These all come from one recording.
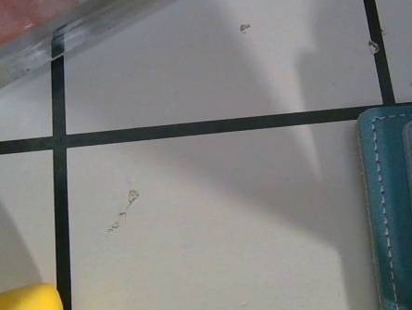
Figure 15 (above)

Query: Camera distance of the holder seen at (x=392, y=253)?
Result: 9.3 cm.
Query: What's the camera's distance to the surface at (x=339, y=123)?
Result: 10.8 cm.
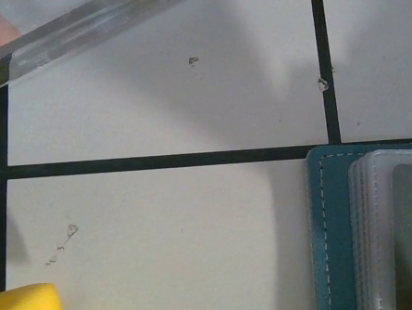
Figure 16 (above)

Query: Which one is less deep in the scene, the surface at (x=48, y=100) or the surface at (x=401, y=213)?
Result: The surface at (x=401, y=213).
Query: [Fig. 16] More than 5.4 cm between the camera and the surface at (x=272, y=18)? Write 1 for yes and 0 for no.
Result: 1
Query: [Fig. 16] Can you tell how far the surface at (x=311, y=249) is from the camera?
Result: 10.2 cm.
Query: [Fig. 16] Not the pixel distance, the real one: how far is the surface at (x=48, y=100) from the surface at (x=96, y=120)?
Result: 1.6 cm.
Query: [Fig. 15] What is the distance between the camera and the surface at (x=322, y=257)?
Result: 10.0 cm.
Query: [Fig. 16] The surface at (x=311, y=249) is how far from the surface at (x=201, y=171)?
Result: 3.9 cm.
